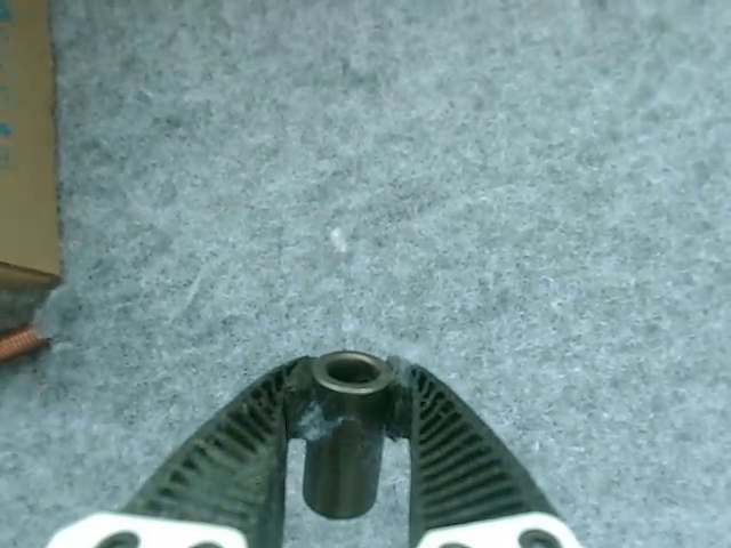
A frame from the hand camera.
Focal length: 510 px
Which is nearer to the camera, would you say: point (549, 528) or the dark sleeve seen at (345, 441)?
[a] the dark sleeve seen at (345, 441)
[b] point (549, 528)
b
What is the distance between the camera and point (538, 78)?
[a] 3in
[b] 5in
[c] 7in
c
Estimate depth: point (129, 396).
[a] 11in
[b] 7in
b
need distance point (584, 348) to the dark sleeve seen at (345, 441)
[a] 7in
[b] 2in
[c] 4in
[d] 13in
c
From where this photo was taken, how far away is point (693, 246)?
[a] 10in
[b] 7in
b
Given 4.4in, is point (254, 37) nearer the camera than that?
[a] Yes
[b] No
b
Can you measure point (254, 37) to point (693, 246)?
[a] 1in
[b] 2in
[c] 7in
[d] 4in
c
